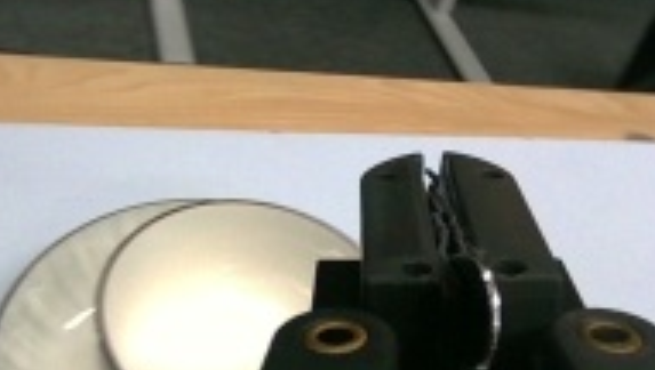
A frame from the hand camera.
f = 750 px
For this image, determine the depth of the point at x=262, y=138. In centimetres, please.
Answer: approximately 46.8 centimetres
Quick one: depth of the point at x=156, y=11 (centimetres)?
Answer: approximately 169.3 centimetres
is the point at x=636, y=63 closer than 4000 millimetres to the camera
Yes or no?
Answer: yes
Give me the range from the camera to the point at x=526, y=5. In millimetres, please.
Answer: approximately 2379 millimetres
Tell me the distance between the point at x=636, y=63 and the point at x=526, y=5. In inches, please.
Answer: approximately 29.5 inches
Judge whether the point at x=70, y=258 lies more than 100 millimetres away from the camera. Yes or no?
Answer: yes
